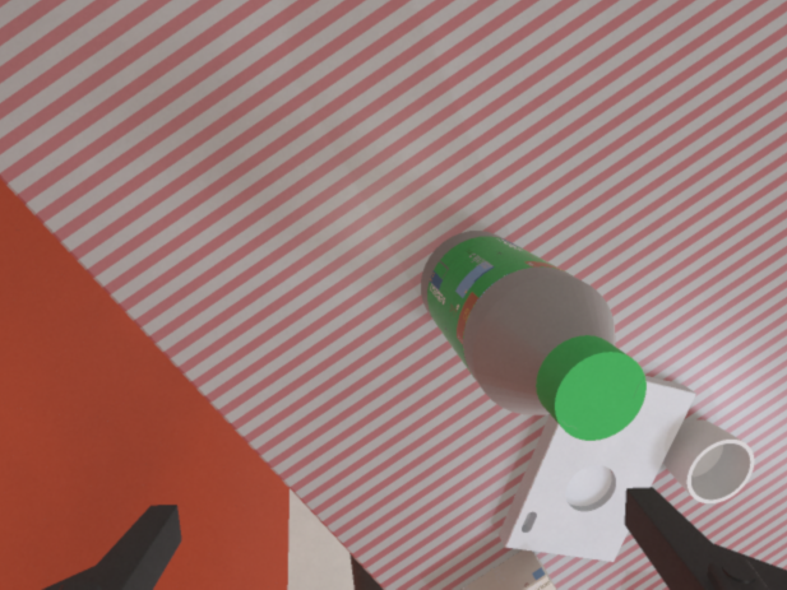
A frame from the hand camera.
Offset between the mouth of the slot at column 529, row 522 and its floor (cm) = 0.6
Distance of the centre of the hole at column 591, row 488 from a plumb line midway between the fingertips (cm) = 19.3
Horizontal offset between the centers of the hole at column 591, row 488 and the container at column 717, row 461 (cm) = 7.5
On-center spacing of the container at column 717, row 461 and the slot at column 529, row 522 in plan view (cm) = 11.6
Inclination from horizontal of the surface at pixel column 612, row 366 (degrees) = 0
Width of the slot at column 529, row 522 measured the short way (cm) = 0.7
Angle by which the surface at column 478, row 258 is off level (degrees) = 90
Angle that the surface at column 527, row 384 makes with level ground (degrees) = 58
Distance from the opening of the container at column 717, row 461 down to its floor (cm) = 1.9
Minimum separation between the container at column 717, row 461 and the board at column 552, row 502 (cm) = 0.5
